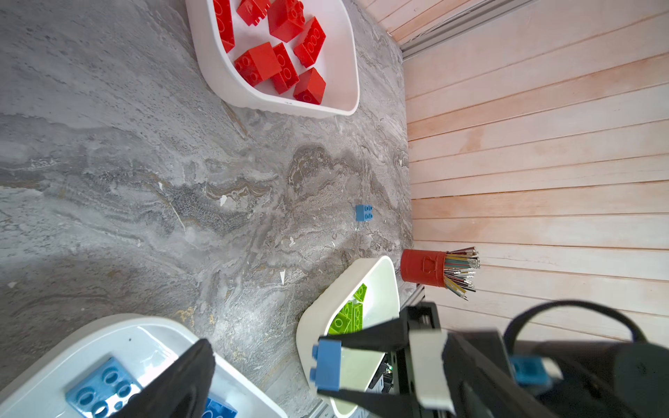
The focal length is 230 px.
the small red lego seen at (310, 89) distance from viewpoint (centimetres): 34.3
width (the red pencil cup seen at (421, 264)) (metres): 0.111
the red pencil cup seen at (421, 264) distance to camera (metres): 0.640
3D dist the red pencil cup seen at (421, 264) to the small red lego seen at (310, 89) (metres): 0.509
